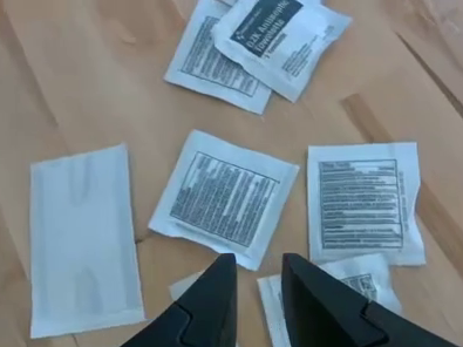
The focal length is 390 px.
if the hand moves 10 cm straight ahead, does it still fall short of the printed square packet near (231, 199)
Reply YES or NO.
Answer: NO
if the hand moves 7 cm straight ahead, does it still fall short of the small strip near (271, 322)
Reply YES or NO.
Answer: NO
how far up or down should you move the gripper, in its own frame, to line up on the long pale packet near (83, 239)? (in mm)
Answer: It's 23 mm down.
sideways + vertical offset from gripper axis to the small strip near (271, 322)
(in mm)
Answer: The gripper should go 7 mm right and 48 mm down.
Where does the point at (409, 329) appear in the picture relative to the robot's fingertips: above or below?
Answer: In the picture, the point at (409, 329) is below the robot's fingertips.
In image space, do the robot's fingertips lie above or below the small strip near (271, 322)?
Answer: In the photo, the robot's fingertips are above the small strip near (271, 322).
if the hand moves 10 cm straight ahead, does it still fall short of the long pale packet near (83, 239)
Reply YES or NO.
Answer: NO
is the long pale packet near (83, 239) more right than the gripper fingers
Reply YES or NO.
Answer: NO
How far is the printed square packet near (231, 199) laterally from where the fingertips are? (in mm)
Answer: 11 mm left or so.
